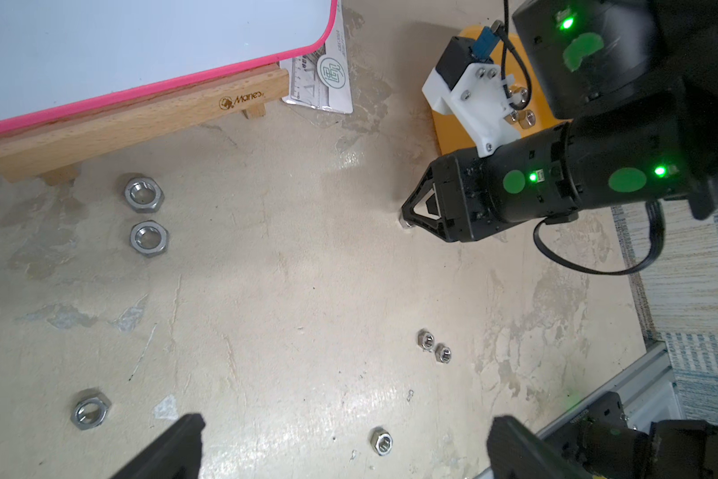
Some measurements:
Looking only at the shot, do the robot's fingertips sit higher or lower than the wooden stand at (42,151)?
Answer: lower
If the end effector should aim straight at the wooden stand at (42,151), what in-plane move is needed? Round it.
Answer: left by 7 in, up by 2 in
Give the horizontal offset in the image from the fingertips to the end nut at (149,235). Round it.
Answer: left by 6 in
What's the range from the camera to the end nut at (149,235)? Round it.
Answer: 9 in
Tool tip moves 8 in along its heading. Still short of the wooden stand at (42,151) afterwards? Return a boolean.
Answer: false
